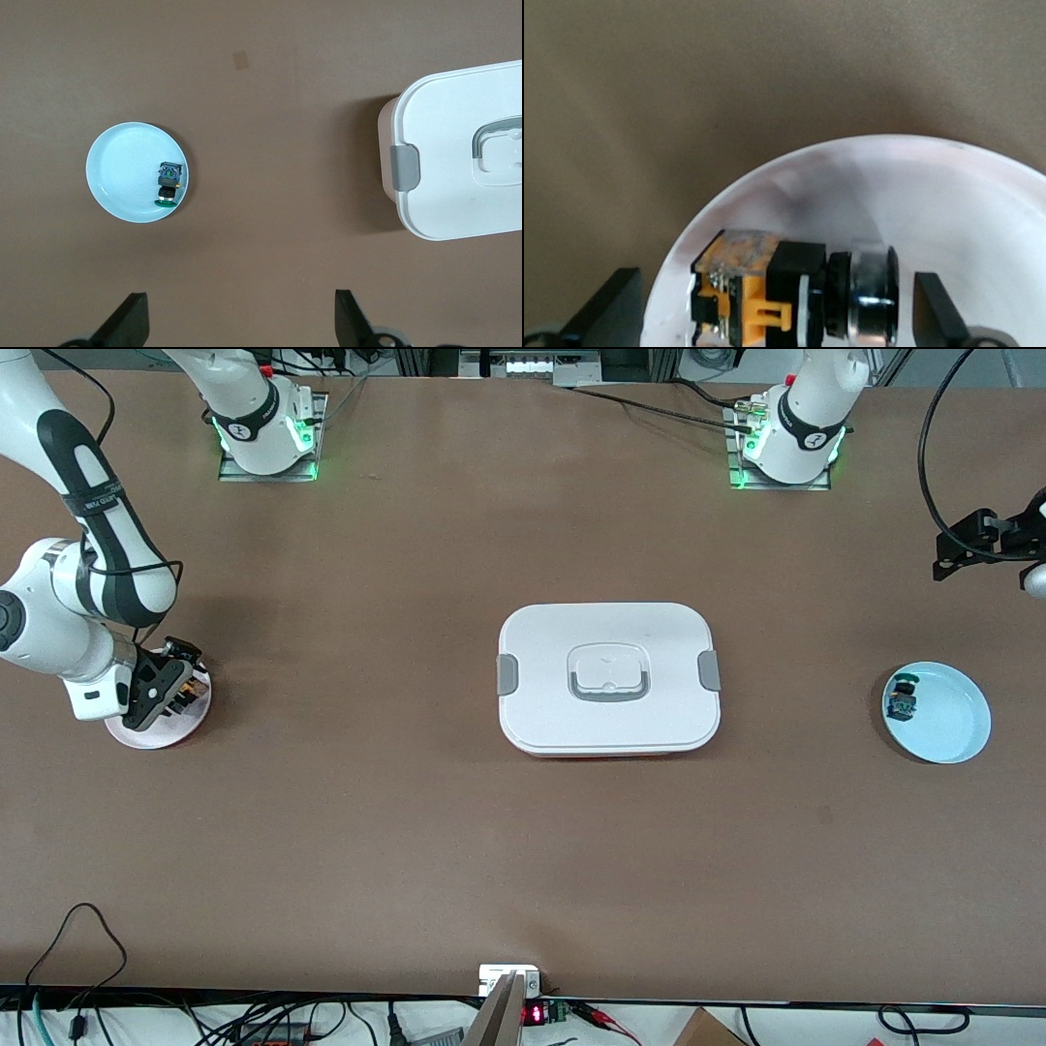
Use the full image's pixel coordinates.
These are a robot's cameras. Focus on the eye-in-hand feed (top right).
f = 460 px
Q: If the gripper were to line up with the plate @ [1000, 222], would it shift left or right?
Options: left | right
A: right
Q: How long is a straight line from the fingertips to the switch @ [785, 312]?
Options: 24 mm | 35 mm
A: 24 mm
